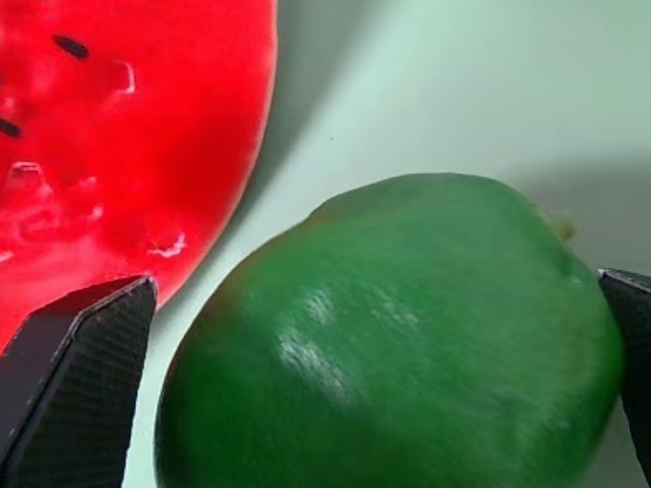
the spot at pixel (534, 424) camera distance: 7.4 cm
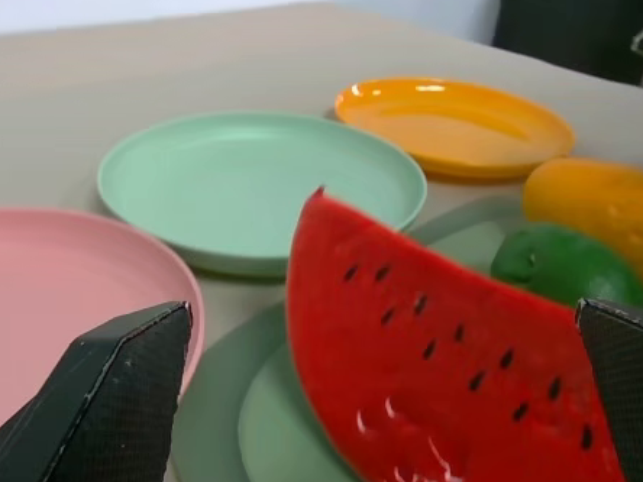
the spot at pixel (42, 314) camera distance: 24.3 cm
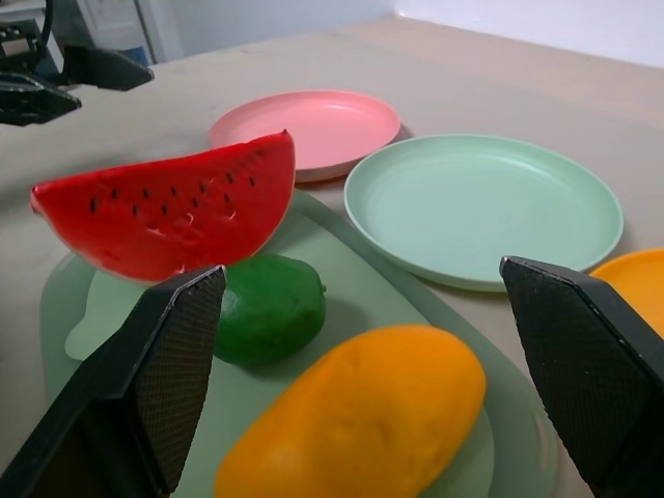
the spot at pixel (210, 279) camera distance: 9.1 cm
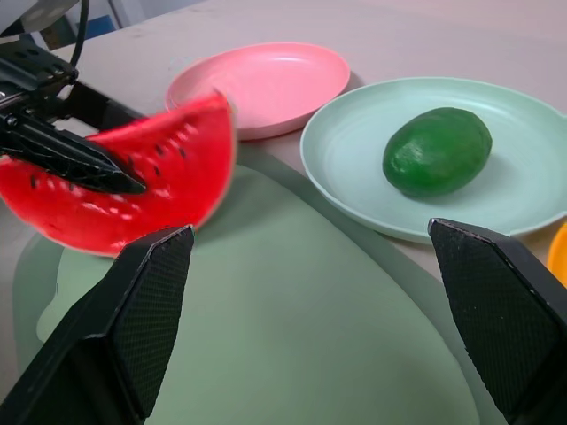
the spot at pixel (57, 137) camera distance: 18.3 cm
